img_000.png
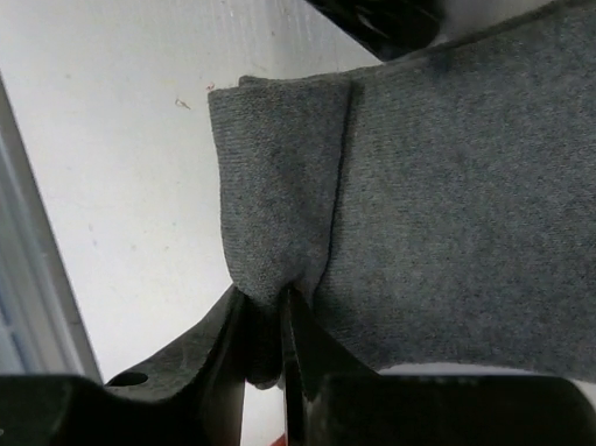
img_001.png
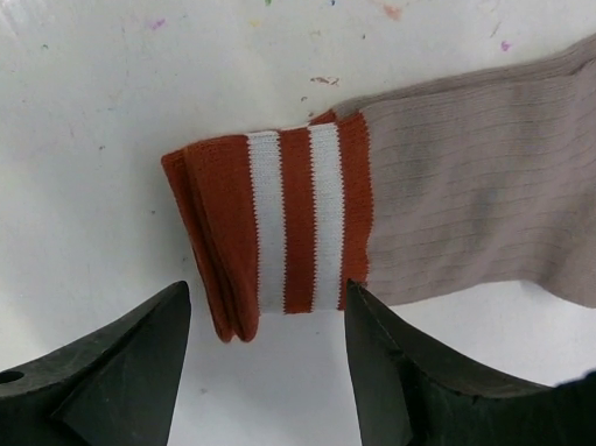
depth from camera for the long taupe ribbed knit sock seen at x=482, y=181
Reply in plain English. The long taupe ribbed knit sock seen at x=482, y=181 appears at a camera distance of 16.9 centimetres.
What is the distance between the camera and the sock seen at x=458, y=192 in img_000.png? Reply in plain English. The distance between the lens and the sock seen at x=458, y=192 in img_000.png is 12.0 centimetres.
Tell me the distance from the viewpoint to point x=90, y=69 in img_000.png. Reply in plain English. The camera is separated from point x=90, y=69 in img_000.png by 17.9 centimetres.
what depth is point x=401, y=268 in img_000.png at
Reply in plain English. Seen from the camera, point x=401, y=268 in img_000.png lies at a depth of 13.2 centimetres.
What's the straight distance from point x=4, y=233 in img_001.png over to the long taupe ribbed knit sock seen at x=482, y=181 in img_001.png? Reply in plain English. The distance of point x=4, y=233 in img_001.png from the long taupe ribbed knit sock seen at x=482, y=181 in img_001.png is about 16.1 centimetres.
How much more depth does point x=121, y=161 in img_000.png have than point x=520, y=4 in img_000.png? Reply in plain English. How much farther point x=121, y=161 in img_000.png is than point x=520, y=4 in img_000.png from the camera: 8.3 centimetres.
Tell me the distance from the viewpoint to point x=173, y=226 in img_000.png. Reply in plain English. As far as I can tell, point x=173, y=226 in img_000.png is 18.4 centimetres from the camera.
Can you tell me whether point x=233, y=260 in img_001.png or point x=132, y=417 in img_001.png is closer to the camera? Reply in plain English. Between point x=233, y=260 in img_001.png and point x=132, y=417 in img_001.png, the one that comes first in depth is point x=132, y=417 in img_001.png.
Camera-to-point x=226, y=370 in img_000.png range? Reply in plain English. The depth at point x=226, y=370 in img_000.png is 9.1 centimetres.
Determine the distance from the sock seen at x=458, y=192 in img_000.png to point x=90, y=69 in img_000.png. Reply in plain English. In the real scene, the sock seen at x=458, y=192 in img_000.png and point x=90, y=69 in img_000.png are separated by 14.7 centimetres, point to point.
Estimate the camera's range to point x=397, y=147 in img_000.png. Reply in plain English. The distance from the camera to point x=397, y=147 in img_000.png is 12.4 centimetres.
